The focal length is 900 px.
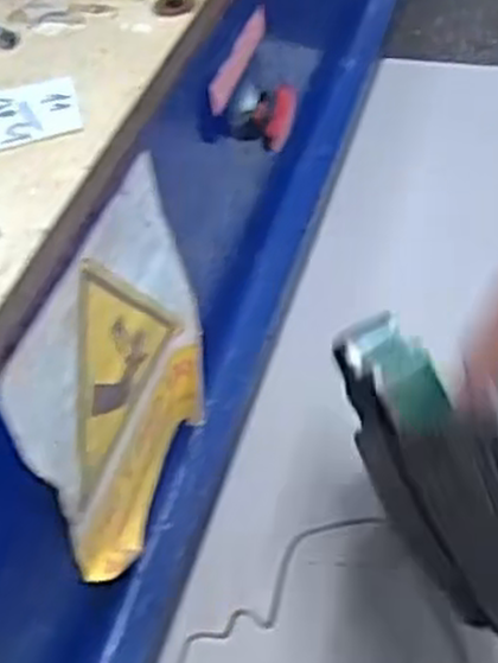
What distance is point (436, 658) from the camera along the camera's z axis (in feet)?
1.794

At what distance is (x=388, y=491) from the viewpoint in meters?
0.546

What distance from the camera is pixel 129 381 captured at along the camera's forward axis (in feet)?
1.396

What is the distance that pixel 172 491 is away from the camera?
1.638 ft

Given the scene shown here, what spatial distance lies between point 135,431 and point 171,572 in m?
0.081

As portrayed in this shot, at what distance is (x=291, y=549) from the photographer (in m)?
0.588

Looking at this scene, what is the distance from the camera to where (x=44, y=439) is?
36.1 cm

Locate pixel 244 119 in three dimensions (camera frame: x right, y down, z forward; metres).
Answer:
(-0.003, -0.119, 0.493)

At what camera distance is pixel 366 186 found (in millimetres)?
738

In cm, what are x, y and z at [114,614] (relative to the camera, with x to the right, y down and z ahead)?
(-6.2, 12.9, 46.0)

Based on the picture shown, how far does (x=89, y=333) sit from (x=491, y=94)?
59.6cm

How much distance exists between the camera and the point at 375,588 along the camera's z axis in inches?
22.56

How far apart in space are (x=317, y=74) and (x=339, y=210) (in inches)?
4.52

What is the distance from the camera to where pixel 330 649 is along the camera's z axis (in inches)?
21.95

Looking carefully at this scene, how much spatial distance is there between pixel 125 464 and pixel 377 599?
0.203 metres

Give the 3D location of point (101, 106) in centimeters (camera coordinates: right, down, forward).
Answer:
(-6.9, -10.4, 41.0)

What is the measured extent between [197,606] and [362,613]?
0.320 feet
